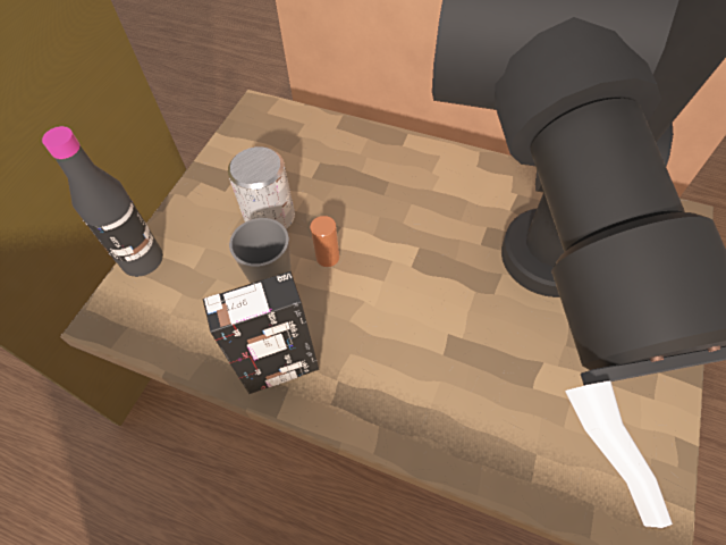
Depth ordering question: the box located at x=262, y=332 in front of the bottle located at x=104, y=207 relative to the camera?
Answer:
yes
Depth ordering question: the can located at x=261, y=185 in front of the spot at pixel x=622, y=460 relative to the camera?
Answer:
no
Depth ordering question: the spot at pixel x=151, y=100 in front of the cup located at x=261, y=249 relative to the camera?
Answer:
no
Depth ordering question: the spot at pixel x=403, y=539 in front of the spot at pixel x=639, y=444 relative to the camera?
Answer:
no
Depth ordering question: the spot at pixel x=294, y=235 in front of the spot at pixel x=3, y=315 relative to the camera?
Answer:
yes
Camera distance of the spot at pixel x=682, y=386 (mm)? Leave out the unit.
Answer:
627
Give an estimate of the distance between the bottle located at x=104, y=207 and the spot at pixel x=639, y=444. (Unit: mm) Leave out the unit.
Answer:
669
